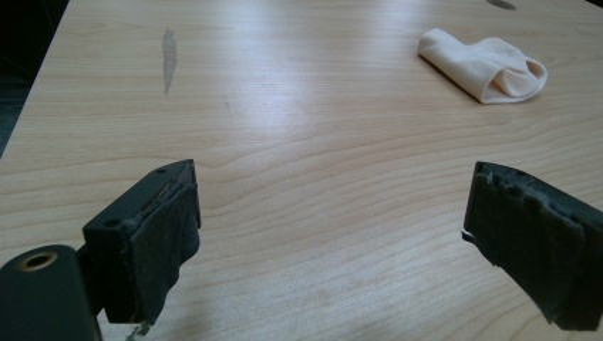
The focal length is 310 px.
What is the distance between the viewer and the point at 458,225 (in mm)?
153

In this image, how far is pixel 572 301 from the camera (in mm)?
62

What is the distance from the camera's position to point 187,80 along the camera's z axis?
0.659 feet

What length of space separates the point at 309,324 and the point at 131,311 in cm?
6.6

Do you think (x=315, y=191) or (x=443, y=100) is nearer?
(x=315, y=191)

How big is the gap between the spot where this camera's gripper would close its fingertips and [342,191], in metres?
0.045

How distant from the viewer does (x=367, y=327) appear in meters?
0.113

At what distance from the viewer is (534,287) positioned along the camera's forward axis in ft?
0.231

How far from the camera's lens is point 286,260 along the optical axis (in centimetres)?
12.6

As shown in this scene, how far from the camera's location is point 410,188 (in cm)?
16.6

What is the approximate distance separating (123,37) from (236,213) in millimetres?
177

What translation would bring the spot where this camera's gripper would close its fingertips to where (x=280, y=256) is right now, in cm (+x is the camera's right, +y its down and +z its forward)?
(-1.8, 2.8, 1.3)

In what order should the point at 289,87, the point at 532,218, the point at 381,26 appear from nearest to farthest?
the point at 532,218 < the point at 289,87 < the point at 381,26

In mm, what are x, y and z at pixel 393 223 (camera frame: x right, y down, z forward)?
(44, 25, 148)

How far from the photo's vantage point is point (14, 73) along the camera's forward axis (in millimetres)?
1000

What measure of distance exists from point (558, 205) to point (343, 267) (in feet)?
0.264

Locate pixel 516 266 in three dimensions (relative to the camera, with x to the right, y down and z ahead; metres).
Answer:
(0.053, 0.024, 0.075)

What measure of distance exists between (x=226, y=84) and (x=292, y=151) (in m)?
0.072

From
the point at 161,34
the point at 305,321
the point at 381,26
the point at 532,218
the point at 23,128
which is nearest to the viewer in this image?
the point at 532,218

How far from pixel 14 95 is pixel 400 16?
46.46 inches

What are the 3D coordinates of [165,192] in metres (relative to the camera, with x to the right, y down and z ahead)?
(-0.033, 0.005, 0.075)

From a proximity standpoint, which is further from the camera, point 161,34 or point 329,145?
point 161,34

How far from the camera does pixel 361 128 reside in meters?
0.196

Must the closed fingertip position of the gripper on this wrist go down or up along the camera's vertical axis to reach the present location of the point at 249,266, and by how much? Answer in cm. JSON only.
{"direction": "down", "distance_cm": 3.0}

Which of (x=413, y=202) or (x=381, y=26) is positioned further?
(x=381, y=26)

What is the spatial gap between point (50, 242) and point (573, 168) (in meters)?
0.291

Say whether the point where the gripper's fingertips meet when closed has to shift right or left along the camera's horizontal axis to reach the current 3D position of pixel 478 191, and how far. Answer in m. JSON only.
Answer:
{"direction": "right", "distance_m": 0.040}
